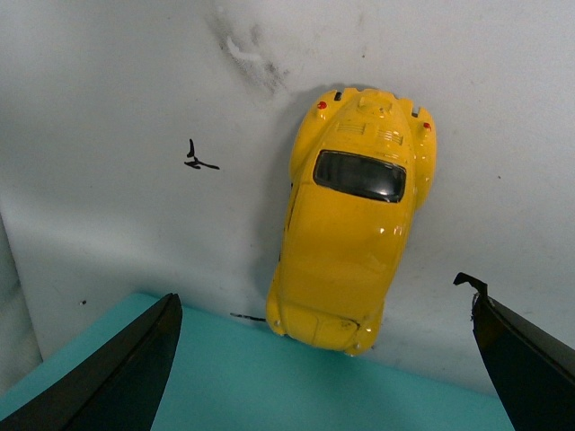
> I want to know how far the point at (466,63) is from the camera. A rough figure will do. Answer in a sentence.
The image puts the point at (466,63) at a depth of 11 centimeters.
> What's the distance to the point at (472,82) from the camera position? A rough figure will do. Answer in a sentence.
The estimated depth of the point at (472,82) from the camera is 11 centimeters.
> What's the range from the camera to the point at (290,259)? A rough figure will do. Answer in a sentence.
As far as I can tell, the point at (290,259) is 11 centimeters from the camera.
